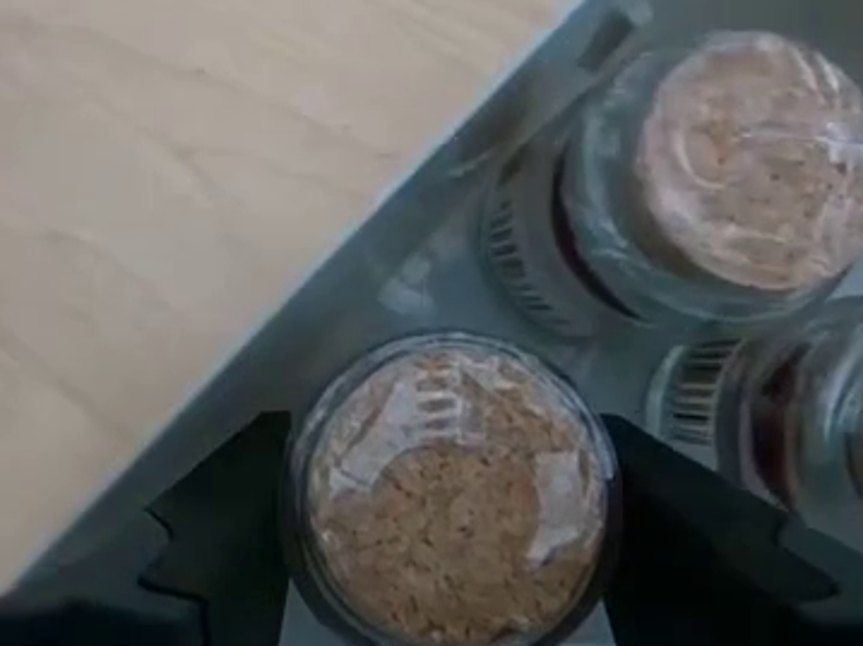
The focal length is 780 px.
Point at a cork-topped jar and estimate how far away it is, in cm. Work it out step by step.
Pixel: (453, 493)
Edge pixels: (287, 485), (610, 513)
Size in the image = √((610 - 287)² + (513 - 485)²) = 324 px
Actual size ≈ 3.5 cm
Distance from the camera = focal length · actual size / size in the image = 780 · 3.5 / 324 = 8.4 cm
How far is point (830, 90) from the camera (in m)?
0.09
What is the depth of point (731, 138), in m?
0.09
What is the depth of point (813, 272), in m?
0.09
